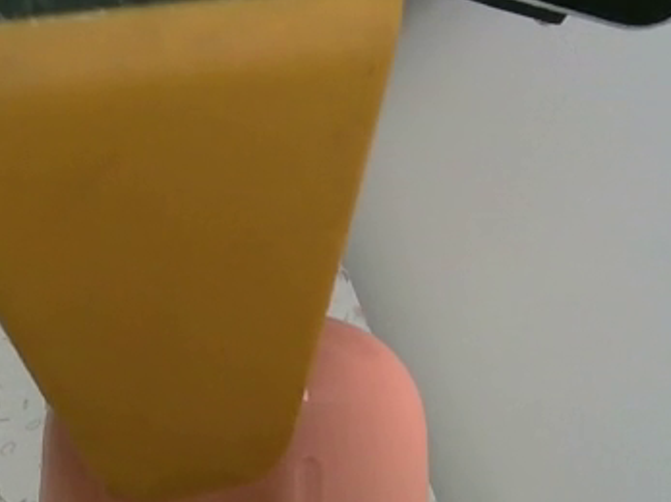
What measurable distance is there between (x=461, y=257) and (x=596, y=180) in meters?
0.139

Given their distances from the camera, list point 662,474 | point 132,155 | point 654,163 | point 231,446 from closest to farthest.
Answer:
point 132,155 < point 231,446 < point 662,474 < point 654,163

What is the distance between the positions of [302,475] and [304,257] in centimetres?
3.0

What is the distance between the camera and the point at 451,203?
31.27 inches

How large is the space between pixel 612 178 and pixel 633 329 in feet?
0.432

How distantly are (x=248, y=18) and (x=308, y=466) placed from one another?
0.157 feet

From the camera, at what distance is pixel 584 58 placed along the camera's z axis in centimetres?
73.7

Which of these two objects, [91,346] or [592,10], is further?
[592,10]

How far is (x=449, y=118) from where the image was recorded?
0.818 meters

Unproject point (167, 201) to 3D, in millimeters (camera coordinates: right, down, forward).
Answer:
(-11, -3, 51)

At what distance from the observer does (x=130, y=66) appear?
0.149 feet

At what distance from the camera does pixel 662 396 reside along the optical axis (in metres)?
0.630

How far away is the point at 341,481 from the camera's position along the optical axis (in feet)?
0.258

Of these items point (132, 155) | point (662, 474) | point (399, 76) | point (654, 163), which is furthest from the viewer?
point (399, 76)

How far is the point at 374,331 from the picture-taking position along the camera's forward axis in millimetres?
819

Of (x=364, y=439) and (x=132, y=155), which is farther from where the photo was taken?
(x=364, y=439)

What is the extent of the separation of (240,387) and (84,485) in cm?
2.6

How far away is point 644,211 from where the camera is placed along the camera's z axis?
0.673 metres

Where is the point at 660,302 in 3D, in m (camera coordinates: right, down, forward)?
(0.257, 0.043, 0.648)

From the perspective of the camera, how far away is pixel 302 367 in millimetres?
65

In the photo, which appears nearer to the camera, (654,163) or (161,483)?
(161,483)

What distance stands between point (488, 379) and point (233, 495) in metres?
0.673

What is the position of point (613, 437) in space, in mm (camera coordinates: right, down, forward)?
(225, 154, 645)
